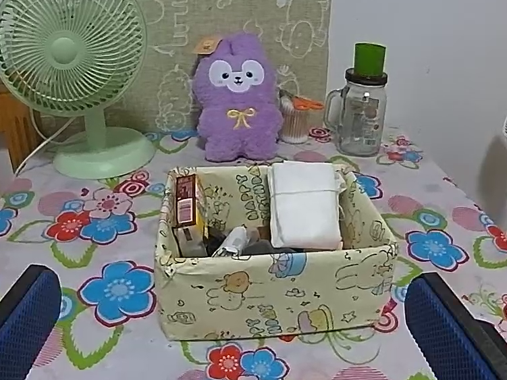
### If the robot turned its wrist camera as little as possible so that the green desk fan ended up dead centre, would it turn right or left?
left

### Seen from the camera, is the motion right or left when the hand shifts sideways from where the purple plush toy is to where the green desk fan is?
left

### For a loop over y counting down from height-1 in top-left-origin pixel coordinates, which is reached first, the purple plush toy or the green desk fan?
the purple plush toy

